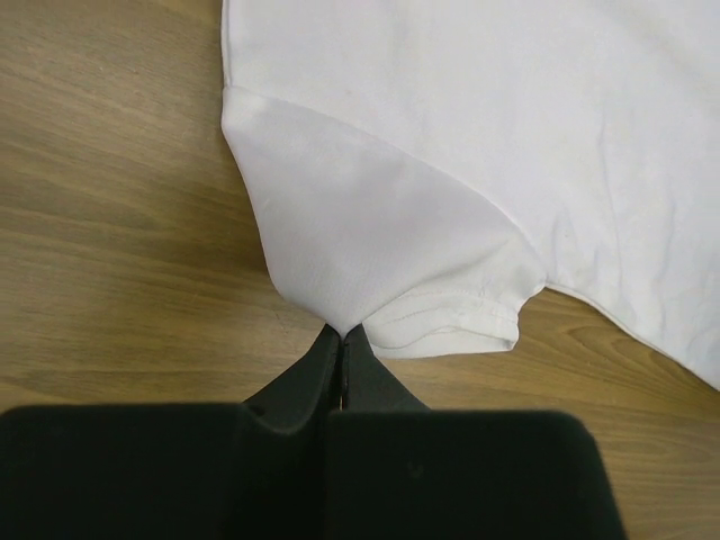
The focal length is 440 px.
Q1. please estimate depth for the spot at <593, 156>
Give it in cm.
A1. The spot at <593, 156> sits about 26.0 cm away.

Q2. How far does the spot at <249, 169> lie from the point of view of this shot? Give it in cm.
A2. 17.7 cm, roughly.

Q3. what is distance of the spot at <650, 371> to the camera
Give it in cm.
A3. About 32.5 cm.

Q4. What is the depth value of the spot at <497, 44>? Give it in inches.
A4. 8.7 in from the camera.

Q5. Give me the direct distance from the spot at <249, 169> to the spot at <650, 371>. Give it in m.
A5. The distance is about 0.321 m.

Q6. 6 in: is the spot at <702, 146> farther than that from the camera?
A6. Yes.

